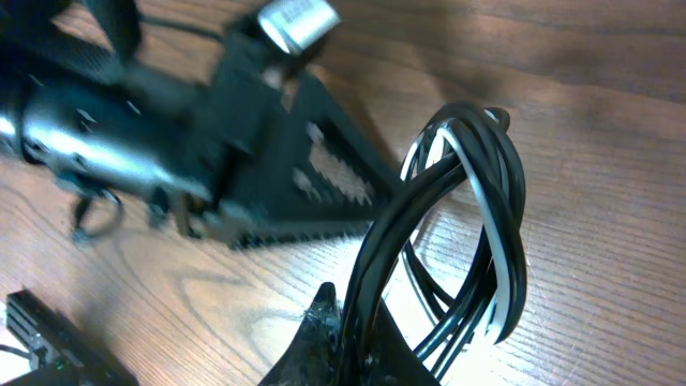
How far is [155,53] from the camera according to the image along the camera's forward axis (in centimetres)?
34.1

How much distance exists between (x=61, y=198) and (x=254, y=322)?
1.146 feet

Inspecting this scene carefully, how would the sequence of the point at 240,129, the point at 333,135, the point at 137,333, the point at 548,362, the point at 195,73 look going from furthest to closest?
the point at 137,333 > the point at 195,73 > the point at 548,362 > the point at 333,135 > the point at 240,129

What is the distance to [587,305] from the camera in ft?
0.619

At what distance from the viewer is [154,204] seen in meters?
0.137

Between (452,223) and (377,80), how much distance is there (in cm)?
10.6

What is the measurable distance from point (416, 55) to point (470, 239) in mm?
121

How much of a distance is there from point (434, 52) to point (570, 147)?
3.76 inches

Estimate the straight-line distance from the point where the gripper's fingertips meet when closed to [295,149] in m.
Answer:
0.065

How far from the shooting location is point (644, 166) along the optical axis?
0.564 ft

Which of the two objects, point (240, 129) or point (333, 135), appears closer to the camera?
point (240, 129)

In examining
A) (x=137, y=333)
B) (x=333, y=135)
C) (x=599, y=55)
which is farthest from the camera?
(x=137, y=333)

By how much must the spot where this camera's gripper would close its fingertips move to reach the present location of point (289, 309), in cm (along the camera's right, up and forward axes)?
(-4.1, -6.4, 19.5)

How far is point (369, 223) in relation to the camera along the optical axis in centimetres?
15.3

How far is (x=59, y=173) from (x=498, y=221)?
159 mm

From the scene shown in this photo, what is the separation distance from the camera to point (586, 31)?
0.178 m

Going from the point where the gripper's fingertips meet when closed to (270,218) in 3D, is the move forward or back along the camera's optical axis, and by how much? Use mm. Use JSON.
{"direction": "forward", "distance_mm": 27}

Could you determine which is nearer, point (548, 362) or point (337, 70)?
point (548, 362)

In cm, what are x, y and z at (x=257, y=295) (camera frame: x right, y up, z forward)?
(-7.2, -9.1, 30.5)

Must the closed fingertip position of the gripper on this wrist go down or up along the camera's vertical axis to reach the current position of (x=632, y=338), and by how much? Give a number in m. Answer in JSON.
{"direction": "down", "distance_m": 0.042}

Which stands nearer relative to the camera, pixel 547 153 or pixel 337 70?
pixel 547 153

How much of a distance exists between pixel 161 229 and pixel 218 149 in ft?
0.959

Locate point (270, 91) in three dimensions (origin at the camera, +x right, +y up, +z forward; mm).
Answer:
(-26, 38, 133)

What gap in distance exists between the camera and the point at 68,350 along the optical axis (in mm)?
453

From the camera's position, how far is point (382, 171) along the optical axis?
15.8 cm

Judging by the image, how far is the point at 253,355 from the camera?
315 mm

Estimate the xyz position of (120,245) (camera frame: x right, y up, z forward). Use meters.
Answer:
(-0.256, -0.063, 0.403)
